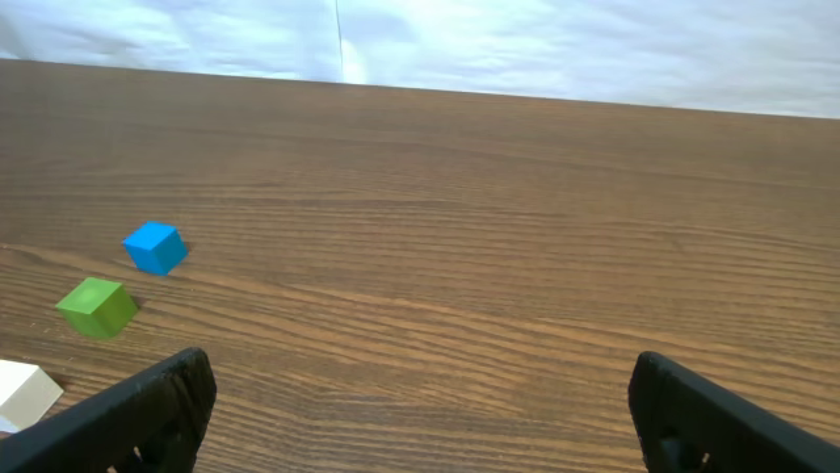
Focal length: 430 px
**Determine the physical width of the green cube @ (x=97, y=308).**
Approximately 39 millimetres.

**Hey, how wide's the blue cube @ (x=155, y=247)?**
Approximately 35 millimetres.

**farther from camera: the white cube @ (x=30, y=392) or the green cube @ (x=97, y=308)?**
The green cube.

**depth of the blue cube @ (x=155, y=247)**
Approximately 303 millimetres.

